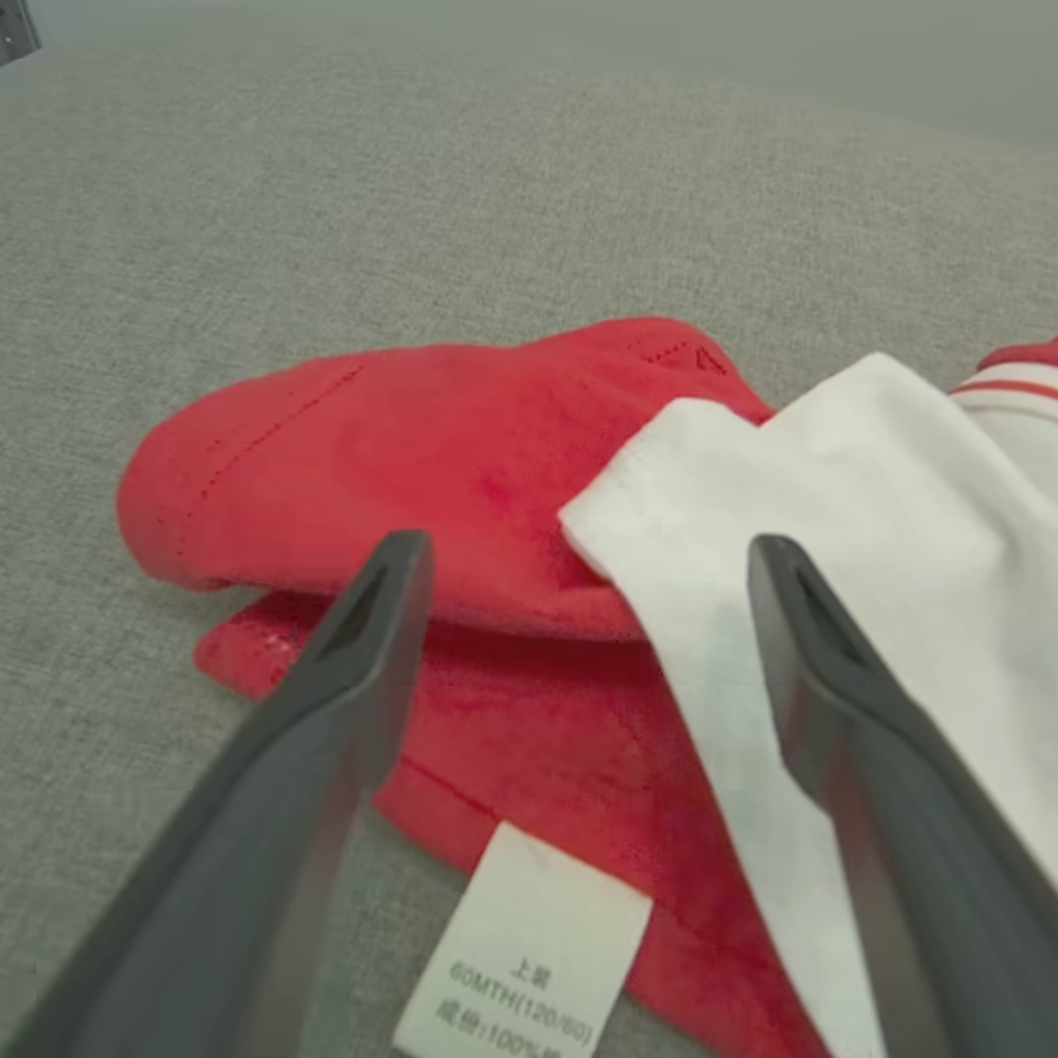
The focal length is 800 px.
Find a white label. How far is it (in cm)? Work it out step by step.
Location: (521, 970)
Opposite edges: (444, 933), (609, 1016)
Span in pixels = √((609 − 444)² + (1016 − 933)²) = 185 px
True span ≈ 2.7 cm
Distance = focal length × true span / span in pixels = 800 × 2.7 / 185 = 11.7 cm
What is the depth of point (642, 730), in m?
0.13
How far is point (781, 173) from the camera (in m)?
0.27
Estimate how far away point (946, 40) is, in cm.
56.0
